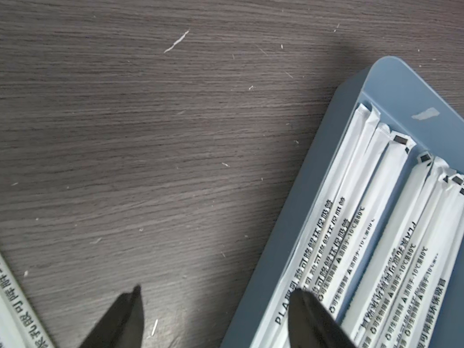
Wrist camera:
> What forward advance puts the fingertips level with the storage box at pixel (421, 88)? Use a full sentence.
Moving straight along its axis, the tool tip reaches the level of the storage box at pixel (421, 88) after 0.151 m.
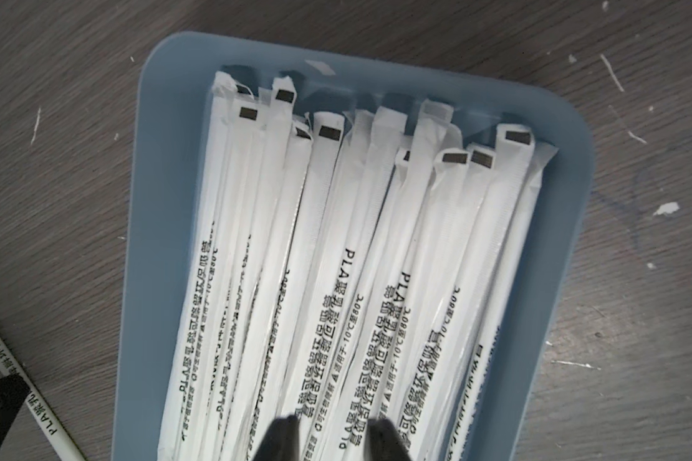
> What forward advance puts the fingertips level with the straws at pixel (345, 242)? Use a full sentence.
Moving straight along its axis, the tool tip reaches the level of the straws at pixel (345, 242) after 0.110 m.
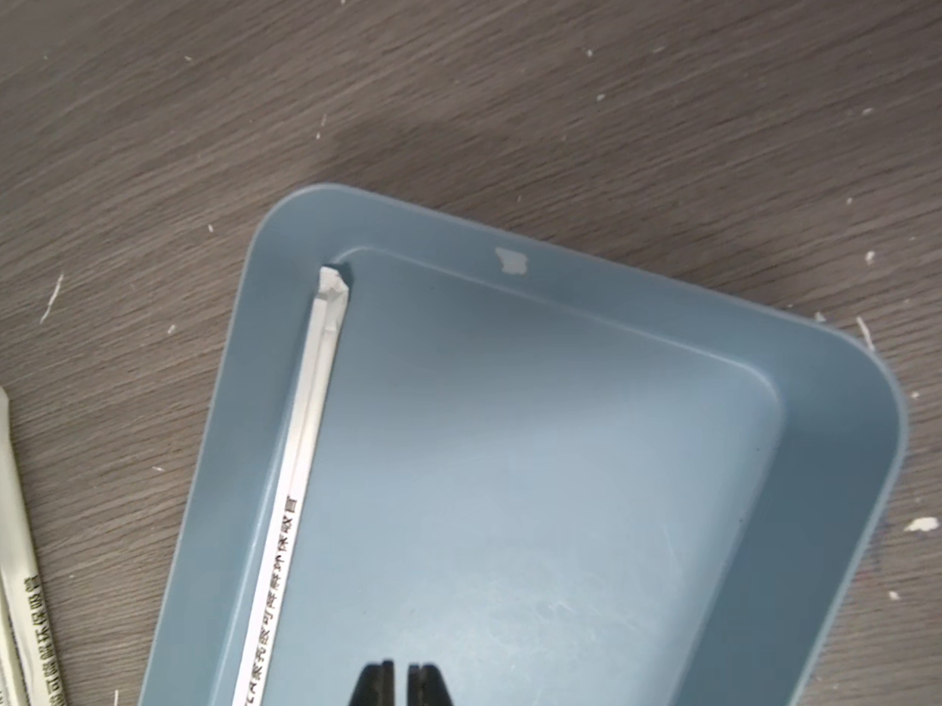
> What forward advance puts the fingertips level with the storage box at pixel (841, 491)? Use a full sentence.
Moving straight along its axis, the tool tip reaches the level of the storage box after 0.055 m.
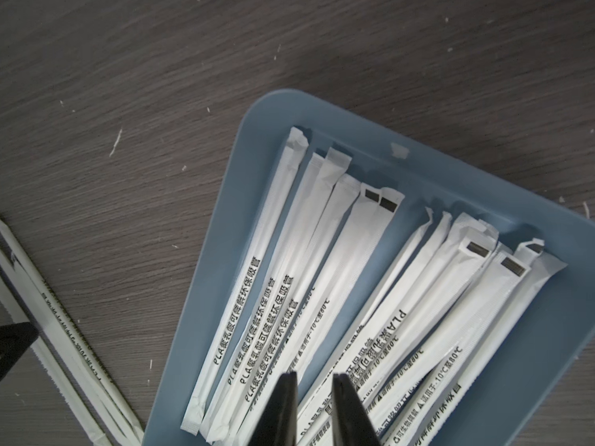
> What forward advance puts the fingertips level with the storage box at pixel (569, 323)? Use a full sentence.
Moving straight along its axis, the tool tip reaches the level of the storage box at pixel (569, 323) after 0.035 m.
